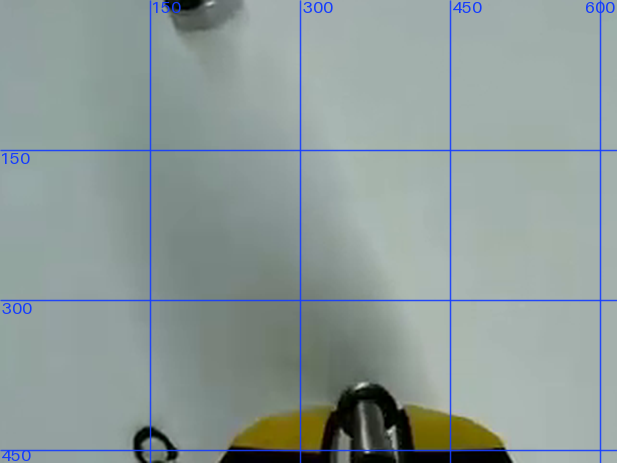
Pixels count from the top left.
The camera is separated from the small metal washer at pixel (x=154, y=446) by 0.129 m.
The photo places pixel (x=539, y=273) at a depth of 0.132 m.
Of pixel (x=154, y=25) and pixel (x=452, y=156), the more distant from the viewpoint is pixel (x=154, y=25).
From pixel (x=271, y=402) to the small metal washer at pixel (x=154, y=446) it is 0.050 m.
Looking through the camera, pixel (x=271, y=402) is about 0.130 m away.
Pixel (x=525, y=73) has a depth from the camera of 0.150 m.
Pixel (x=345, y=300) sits 0.136 m from the camera.
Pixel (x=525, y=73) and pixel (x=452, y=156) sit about 0.058 m from each other.
